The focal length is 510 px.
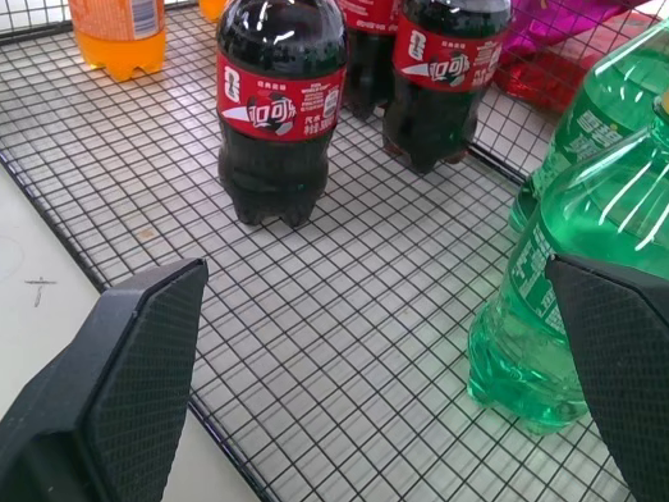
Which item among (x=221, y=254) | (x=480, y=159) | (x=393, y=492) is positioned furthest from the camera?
(x=480, y=159)

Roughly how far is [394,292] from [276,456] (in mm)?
109

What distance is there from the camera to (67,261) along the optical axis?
259mm

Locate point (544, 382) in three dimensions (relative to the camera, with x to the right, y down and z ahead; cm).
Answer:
(8.5, 5.3, 20.7)

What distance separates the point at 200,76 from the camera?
395 mm

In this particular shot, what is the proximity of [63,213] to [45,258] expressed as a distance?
3.4 cm

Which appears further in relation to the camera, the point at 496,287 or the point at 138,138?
the point at 138,138

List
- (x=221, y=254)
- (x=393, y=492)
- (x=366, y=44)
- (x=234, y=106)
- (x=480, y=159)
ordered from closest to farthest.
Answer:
1. (x=393, y=492)
2. (x=234, y=106)
3. (x=221, y=254)
4. (x=366, y=44)
5. (x=480, y=159)

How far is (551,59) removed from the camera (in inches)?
16.15

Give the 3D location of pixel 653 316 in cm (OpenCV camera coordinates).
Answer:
(4.6, 0.9, 7.3)

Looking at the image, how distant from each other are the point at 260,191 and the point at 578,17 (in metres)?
0.31

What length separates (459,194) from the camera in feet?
1.14

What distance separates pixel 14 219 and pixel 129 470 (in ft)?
0.84

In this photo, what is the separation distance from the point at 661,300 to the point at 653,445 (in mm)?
21

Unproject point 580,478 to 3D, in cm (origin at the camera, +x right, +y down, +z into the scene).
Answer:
(10.7, 9.9, 22.2)

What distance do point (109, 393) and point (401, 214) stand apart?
0.894 feet

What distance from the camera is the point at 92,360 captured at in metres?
0.07

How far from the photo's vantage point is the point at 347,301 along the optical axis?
0.883 ft

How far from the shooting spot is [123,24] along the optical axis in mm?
337

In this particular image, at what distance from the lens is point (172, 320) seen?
0.08 meters

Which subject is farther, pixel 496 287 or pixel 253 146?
pixel 496 287

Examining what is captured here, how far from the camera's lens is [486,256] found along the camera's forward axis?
30.9cm

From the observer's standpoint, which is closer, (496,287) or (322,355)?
(322,355)
